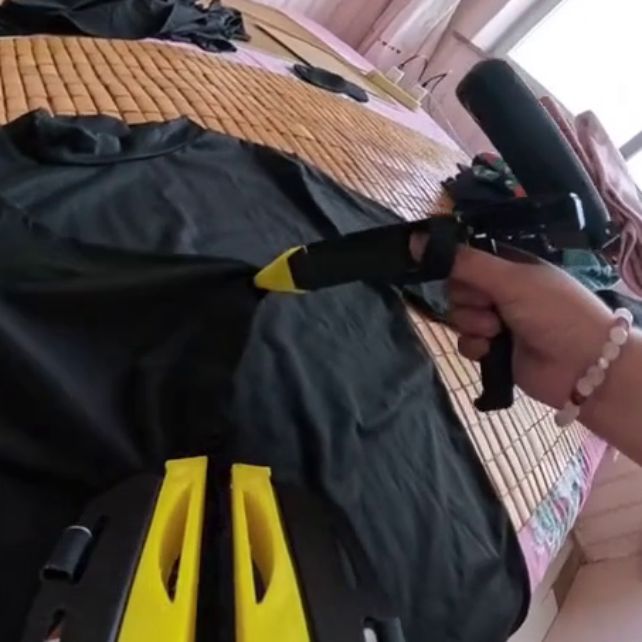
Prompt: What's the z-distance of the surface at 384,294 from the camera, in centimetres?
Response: 48.6 cm or so.

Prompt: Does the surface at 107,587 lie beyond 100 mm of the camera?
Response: No.

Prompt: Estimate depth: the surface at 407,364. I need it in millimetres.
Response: Around 435 mm.

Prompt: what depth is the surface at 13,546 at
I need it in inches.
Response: Depth: 5.4 in.

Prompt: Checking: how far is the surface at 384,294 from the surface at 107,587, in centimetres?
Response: Somewhere around 45.2 cm.

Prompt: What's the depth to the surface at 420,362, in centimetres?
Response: The surface at 420,362 sits about 45.2 cm away.

